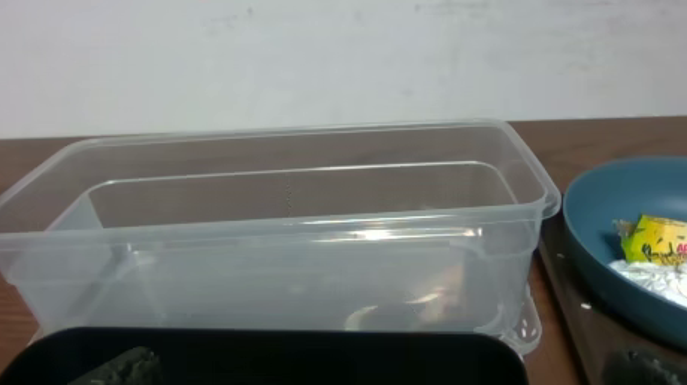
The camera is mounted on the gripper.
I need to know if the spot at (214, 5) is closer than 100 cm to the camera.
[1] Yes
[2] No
1
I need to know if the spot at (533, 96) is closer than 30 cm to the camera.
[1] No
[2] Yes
1
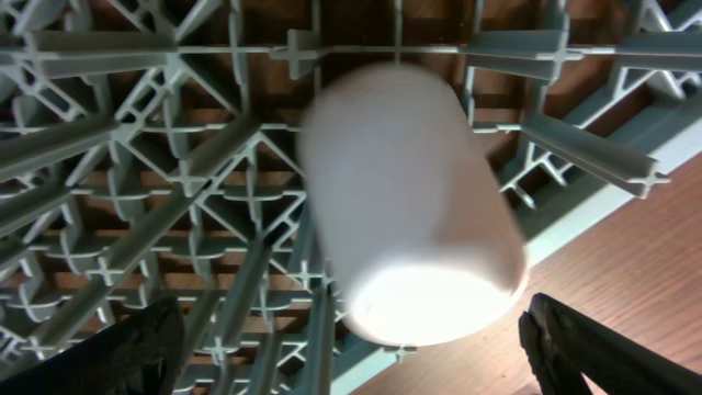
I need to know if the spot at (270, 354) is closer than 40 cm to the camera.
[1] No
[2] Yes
2
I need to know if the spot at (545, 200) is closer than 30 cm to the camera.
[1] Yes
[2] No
1
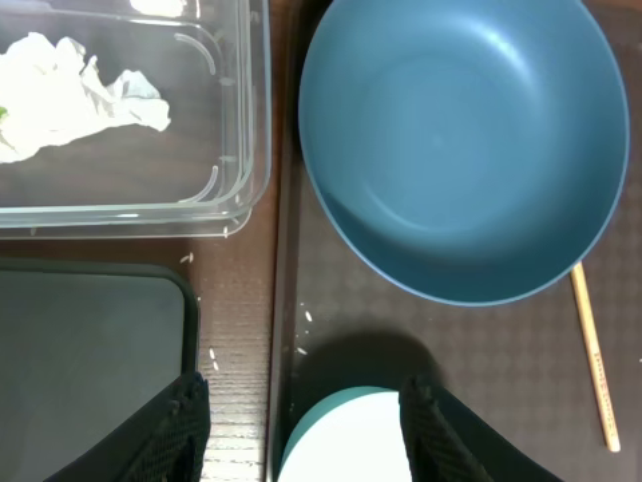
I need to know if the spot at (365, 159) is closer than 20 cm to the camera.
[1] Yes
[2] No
2
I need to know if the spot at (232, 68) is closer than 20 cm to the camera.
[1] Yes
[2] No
2
